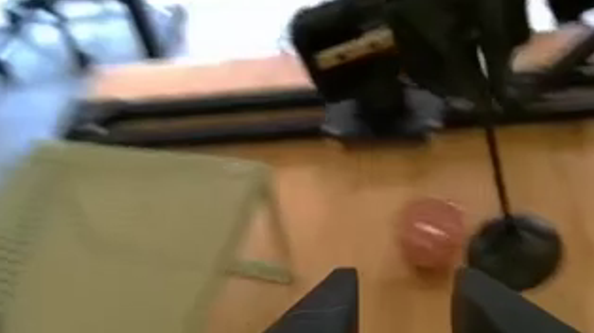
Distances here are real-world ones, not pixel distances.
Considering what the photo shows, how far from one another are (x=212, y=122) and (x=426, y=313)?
0.349m

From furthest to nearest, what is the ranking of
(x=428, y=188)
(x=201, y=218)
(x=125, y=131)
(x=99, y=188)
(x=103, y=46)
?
(x=103, y=46) > (x=125, y=131) > (x=428, y=188) > (x=99, y=188) > (x=201, y=218)

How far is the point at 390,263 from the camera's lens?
54.2 cm

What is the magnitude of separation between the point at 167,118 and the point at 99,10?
2.327m

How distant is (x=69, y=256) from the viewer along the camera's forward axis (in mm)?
432

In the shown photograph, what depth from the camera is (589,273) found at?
0.495 metres

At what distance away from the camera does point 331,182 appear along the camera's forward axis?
629 mm

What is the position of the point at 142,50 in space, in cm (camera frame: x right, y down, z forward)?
(-59.8, -45.5, 247.6)

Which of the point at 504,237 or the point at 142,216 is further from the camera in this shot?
the point at 504,237

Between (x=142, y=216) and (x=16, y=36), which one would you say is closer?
(x=142, y=216)

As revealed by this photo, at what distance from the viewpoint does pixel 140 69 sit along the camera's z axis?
2.758ft

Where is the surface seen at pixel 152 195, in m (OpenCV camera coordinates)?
(-0.105, 0.022, 0.460)

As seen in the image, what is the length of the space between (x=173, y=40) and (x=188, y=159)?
85.53 inches

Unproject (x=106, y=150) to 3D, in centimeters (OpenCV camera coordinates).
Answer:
(-15.2, -1.3, 51.0)

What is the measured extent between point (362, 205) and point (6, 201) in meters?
0.308

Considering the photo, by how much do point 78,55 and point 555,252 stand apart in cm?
242.1

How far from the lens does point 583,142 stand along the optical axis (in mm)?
603

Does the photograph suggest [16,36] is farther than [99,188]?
Yes

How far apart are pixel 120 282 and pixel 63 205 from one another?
101 mm

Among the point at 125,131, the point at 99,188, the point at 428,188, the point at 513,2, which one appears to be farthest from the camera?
the point at 125,131

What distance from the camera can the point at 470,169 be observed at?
606 millimetres

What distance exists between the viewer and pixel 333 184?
62.6 centimetres

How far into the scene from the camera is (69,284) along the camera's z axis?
413 millimetres
